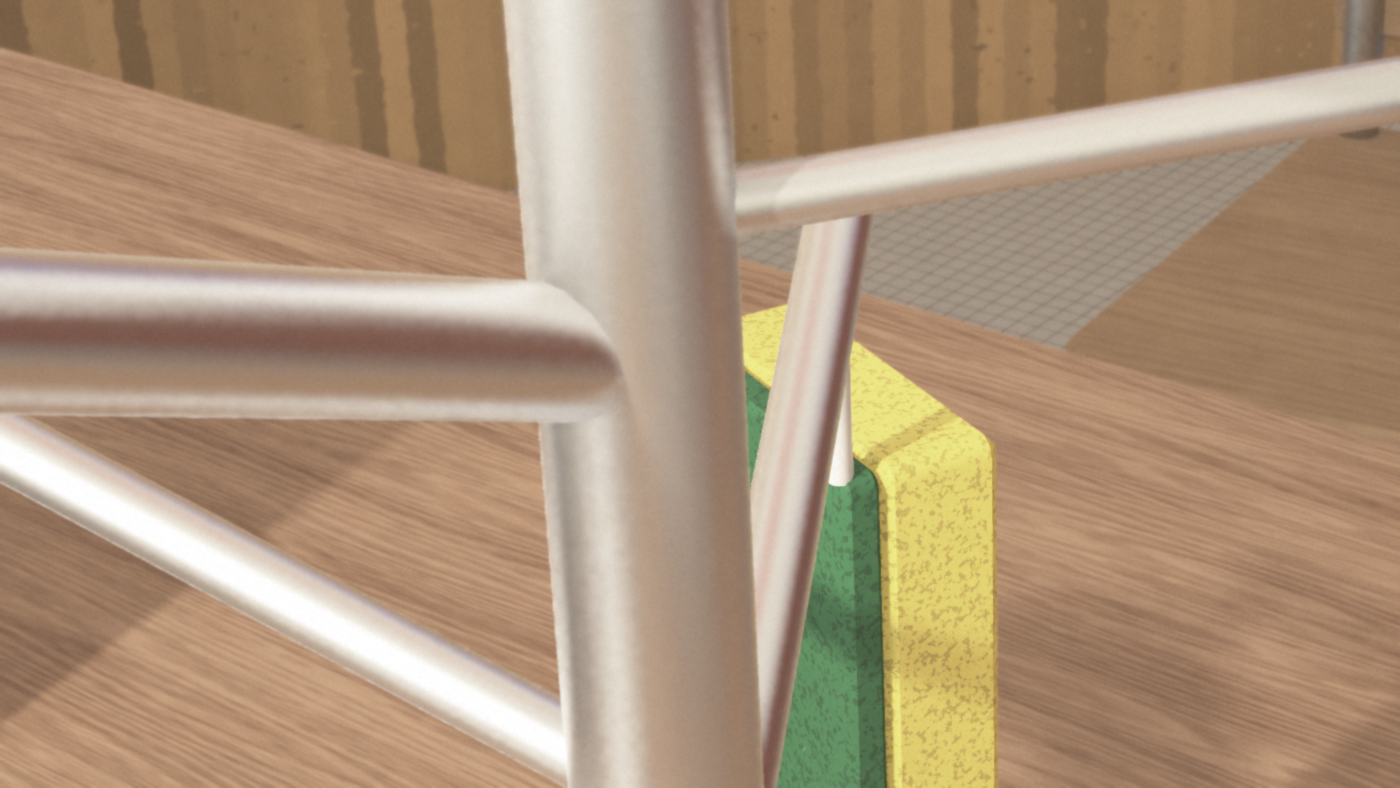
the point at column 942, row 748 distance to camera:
43.0 centimetres
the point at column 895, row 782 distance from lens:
43.0 centimetres
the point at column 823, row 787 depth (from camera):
43.6 centimetres
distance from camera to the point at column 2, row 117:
109.2 centimetres
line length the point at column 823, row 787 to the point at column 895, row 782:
1.2 centimetres
